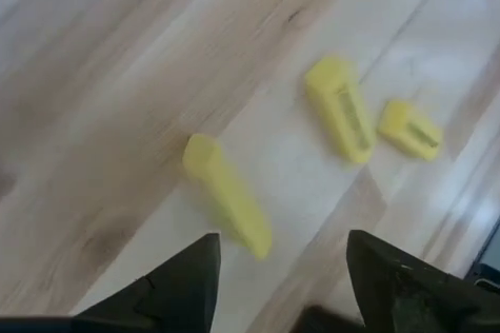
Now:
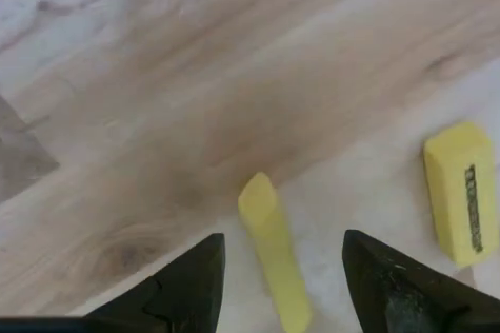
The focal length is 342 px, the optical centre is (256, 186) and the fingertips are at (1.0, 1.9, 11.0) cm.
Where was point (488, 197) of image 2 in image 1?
[360, 106]
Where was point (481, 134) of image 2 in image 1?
[340, 61]
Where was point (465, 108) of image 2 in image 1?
[323, 44]
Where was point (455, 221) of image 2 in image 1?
[343, 131]
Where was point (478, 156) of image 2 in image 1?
[343, 78]
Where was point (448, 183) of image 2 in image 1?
[329, 104]
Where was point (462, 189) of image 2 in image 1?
[339, 104]
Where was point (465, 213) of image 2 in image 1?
[347, 122]
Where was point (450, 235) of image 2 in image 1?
[343, 143]
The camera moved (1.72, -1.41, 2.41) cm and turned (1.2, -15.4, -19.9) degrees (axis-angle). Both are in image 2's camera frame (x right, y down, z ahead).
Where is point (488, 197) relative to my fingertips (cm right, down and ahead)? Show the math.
Same point in image 1: (360, 106)
Lens distortion: small
Corrected for the turn = (360, 106) rotated by (-1.2, 15.4, 19.9) degrees = (494, 166)
Disparity in y = 166 - 197 = -31 px
Pixels from centre = 166 - 186 = -20 px
Depth = (focal length × move down - pixels from centre × move ahead) / disparity = (342 × (-1.41) - (-20) × 2.41) / (-31) = (-482.22 - (-48.2)) / (-31) = -434.02 / (-31) = 14.0 cm
Right of the camera = (x - centre x) × depth / focal length = (488 - 256) × 14.0 / 342 = 9.5 cm
Down from the camera = (y - centre y) × depth / focal length = (197 - 186) × 14.0 / 342 = 0.5 cm
From the fingertips = (right, down, depth) - fingertips = (9.5, 0.5, 14.0) - (1.0, 1.9, 11.0) = (8.5, -1.4, 3.0) cm
Between the fingers? no
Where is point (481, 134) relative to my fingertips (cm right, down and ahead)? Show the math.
Same point in image 1: (340, 61)
Lens distortion: small
Corrected for the turn = (340, 61) rotated by (-1.2, 15.4, 19.9) degrees = (488, 111)
Disparity in y = 111 - 134 = -23 px
Pixels from centre = 111 - 186 = -75 px
Depth = (focal length × move down - pixels from centre × move ahead) / disparity = (342 × (-1.41) - (-75) × 2.41) / (-23) = (-482.22 - (-180.75)) / (-23) = -301.47 / (-23) = 13.1 cm
Right of the camera = (x - centre x) × depth / focal length = (481 - 256) × 13.1 / 342 = 8.6 cm
Down from the camera = (y - centre y) × depth / focal length = (134 - 186) × 13.1 / 342 = -2.0 cm
From the fingertips = (right, down, depth) - fingertips = (8.6, -2.0, 13.1) - (1.0, 1.9, 11.0) = (7.6, -3.9, 2.1) cm
Between the fingers? no
